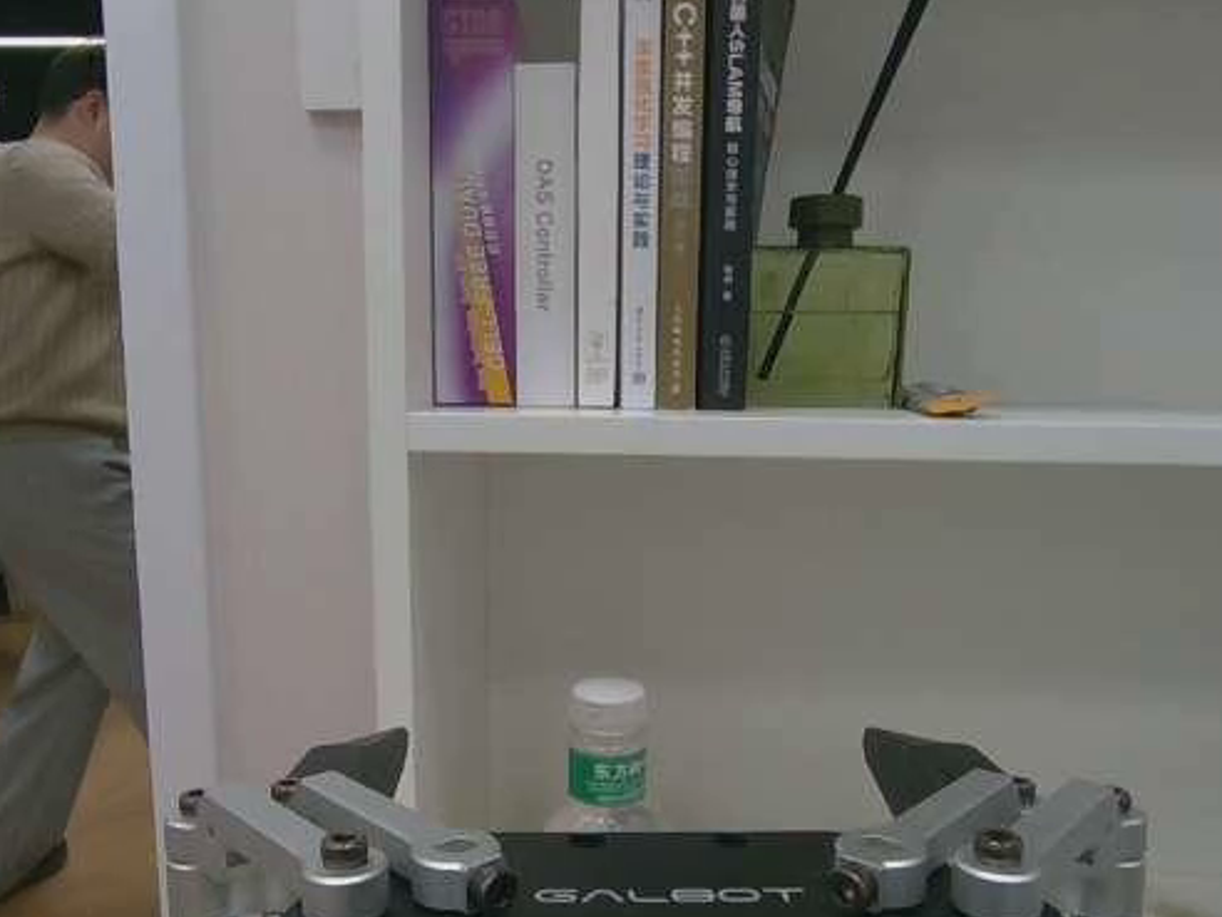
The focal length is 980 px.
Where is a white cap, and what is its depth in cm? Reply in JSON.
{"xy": [609, 707], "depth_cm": 48.9}
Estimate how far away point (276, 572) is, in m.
0.722
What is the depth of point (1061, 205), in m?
0.645
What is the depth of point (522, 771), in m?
0.729
